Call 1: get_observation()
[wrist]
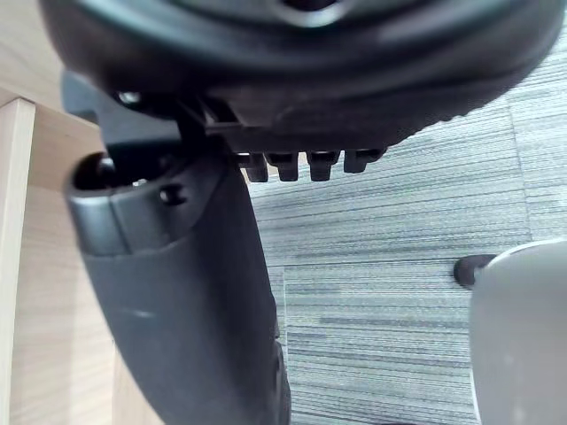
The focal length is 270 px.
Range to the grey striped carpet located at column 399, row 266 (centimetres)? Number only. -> 52.2
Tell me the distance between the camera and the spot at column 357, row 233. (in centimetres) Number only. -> 55.9
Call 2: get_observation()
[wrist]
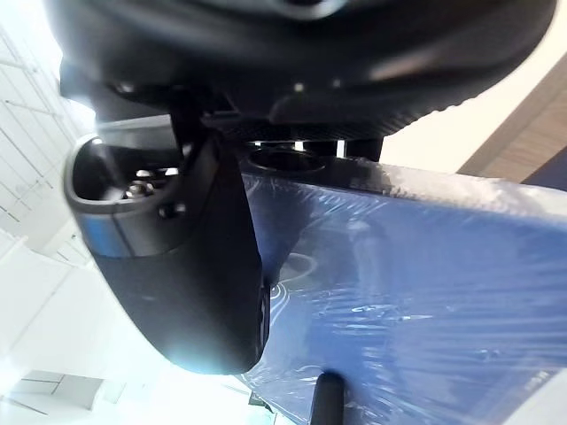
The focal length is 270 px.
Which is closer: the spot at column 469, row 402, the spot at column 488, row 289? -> spot at column 488, row 289
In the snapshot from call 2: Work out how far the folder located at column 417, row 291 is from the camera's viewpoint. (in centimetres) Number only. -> 8.7
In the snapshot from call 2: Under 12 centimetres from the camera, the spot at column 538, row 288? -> Yes.
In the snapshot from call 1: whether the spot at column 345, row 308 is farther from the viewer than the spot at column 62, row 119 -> Yes.
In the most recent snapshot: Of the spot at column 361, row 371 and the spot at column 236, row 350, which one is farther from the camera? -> spot at column 361, row 371
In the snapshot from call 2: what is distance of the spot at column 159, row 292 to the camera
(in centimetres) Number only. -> 6.0
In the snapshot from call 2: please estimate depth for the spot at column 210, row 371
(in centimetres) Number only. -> 8.0
